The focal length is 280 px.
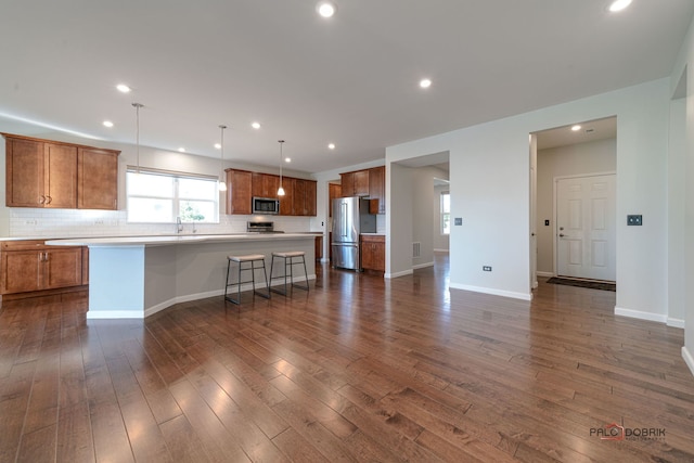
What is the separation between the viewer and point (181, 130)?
469 cm

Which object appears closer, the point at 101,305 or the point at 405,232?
the point at 101,305

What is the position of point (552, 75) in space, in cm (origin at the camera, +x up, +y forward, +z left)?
(168, 299, -220)

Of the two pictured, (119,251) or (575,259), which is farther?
(575,259)

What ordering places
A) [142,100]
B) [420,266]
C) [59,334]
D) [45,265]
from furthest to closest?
1. [420,266]
2. [45,265]
3. [142,100]
4. [59,334]

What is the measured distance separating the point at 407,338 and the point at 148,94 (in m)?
4.10

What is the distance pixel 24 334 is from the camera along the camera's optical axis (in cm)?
281

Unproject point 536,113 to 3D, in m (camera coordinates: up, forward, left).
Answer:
(1.67, 3.93, -2.67)

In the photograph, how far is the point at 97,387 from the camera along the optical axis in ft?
6.21

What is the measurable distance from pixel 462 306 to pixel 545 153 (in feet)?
14.2

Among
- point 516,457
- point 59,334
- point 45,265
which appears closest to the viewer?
point 516,457

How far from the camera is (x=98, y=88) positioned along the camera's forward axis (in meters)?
3.22

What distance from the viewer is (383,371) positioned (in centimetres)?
209

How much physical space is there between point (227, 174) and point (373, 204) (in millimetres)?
3649

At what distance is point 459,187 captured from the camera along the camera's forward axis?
4.77m

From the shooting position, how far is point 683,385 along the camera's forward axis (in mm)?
1899

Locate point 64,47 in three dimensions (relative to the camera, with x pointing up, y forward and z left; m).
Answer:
(1.64, 2.48, 2.51)

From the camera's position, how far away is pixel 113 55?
2602mm

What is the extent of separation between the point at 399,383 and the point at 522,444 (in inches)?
29.3

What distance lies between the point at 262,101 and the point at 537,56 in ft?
10.00

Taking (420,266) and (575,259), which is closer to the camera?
(575,259)

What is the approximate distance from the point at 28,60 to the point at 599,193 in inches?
328

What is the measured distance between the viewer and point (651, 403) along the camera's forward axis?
171 centimetres
